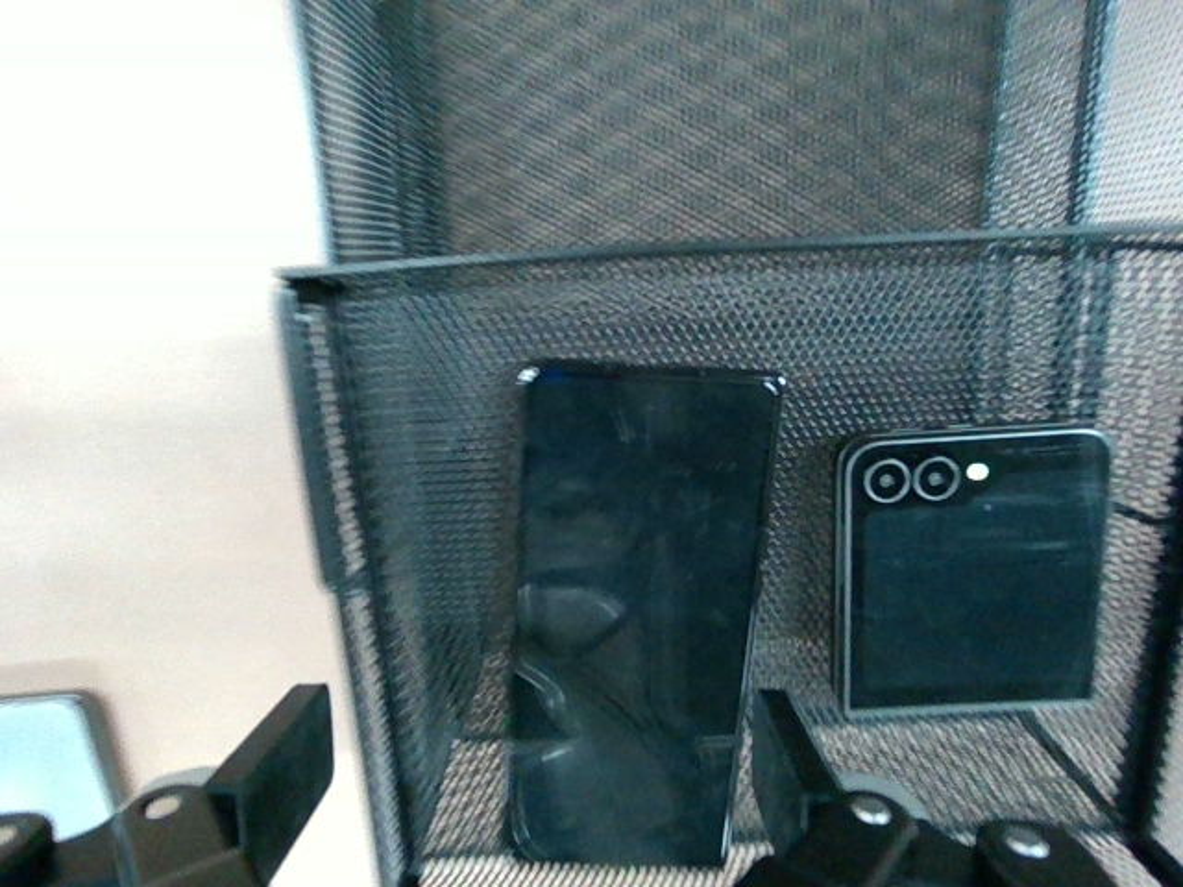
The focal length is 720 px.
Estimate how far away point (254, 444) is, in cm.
33.5
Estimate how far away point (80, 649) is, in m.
0.360
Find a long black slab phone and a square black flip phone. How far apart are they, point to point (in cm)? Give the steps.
Long black slab phone: pixel (638, 610), depth ≈ 20.3 cm
Square black flip phone: pixel (971, 583), depth ≈ 19.6 cm
Difference in the image plane ≈ 9.2 cm
Depth difference = 20.3 - 19.6 = 0.7 cm
Distance = sqrt(difference in the image plane^2 + depth difference^2) = sqrt(9.2^2 + 0.7^2) = 9.2 cm
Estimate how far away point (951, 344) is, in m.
0.320
